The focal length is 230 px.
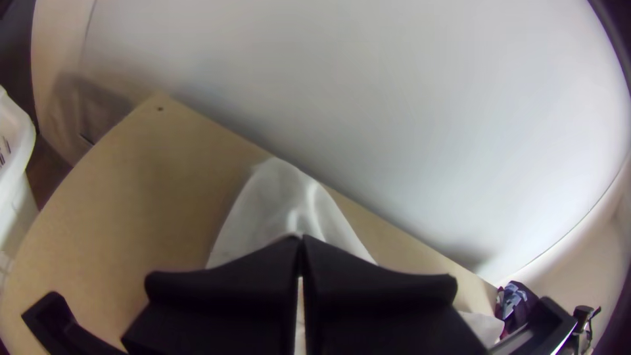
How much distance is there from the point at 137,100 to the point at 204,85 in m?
0.172

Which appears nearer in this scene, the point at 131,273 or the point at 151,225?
the point at 131,273

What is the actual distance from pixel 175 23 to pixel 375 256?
45.2 centimetres

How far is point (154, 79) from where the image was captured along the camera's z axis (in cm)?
31.6

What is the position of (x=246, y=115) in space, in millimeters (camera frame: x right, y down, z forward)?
(-88, -110, 357)

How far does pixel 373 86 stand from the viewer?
296 millimetres

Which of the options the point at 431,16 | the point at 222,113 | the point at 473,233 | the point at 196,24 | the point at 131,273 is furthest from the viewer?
the point at 473,233

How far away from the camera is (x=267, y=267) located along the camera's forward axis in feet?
0.204

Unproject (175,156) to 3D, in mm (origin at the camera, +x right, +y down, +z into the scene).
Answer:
(-124, -25, 203)

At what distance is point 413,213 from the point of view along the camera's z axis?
47.4 centimetres

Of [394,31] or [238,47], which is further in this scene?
[238,47]

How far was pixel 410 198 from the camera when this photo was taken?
44.3 centimetres

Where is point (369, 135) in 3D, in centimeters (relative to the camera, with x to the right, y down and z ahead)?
(11.3, -7.7, 35.4)

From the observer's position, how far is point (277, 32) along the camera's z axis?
0.258m

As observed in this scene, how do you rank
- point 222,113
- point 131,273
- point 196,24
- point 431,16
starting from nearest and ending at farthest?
point 131,273
point 431,16
point 196,24
point 222,113

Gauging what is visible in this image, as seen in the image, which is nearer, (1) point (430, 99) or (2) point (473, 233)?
(1) point (430, 99)

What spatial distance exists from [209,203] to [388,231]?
0.261 meters

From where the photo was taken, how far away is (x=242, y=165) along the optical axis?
9.67 inches

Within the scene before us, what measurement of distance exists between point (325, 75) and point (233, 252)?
0.848ft

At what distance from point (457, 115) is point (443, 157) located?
0.090 metres

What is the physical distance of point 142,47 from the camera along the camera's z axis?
272 mm

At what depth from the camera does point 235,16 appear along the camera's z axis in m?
0.243

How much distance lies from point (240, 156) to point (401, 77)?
0.246m
